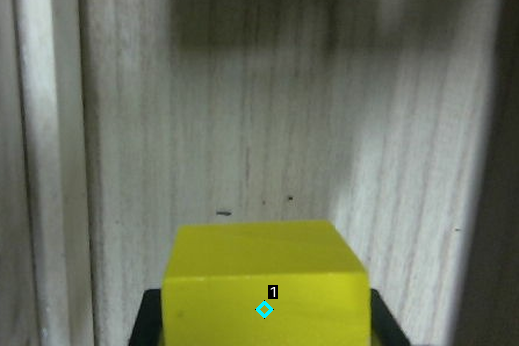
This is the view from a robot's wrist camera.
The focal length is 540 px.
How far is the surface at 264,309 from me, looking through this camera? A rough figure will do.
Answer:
0.13 m.
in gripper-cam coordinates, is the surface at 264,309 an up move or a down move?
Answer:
Up.
